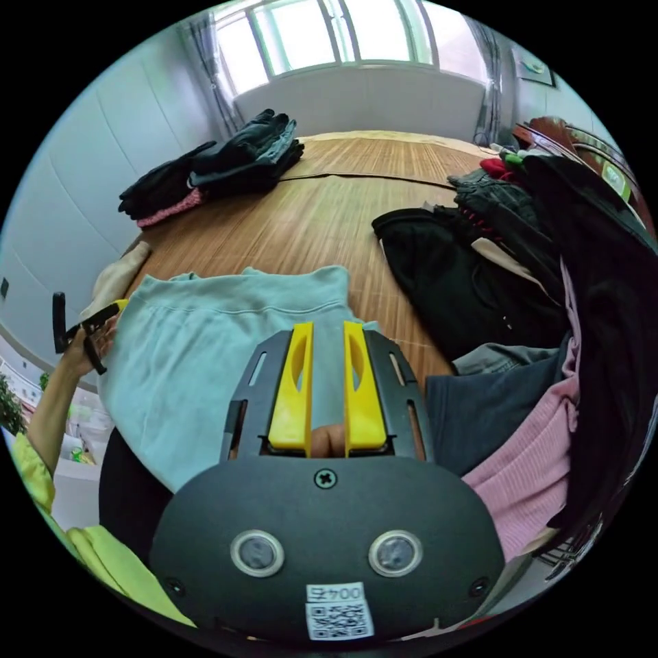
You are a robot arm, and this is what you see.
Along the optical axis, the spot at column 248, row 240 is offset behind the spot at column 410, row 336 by 122 mm.
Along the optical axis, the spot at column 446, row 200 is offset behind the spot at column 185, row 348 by 89 mm.
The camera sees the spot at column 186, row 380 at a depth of 190 mm.
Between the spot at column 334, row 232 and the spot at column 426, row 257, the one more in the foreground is the spot at column 426, row 257.
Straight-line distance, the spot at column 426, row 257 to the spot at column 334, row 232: 155 mm.
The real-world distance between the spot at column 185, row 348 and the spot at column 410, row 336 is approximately 278 mm.
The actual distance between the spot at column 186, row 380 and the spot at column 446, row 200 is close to 546 mm.
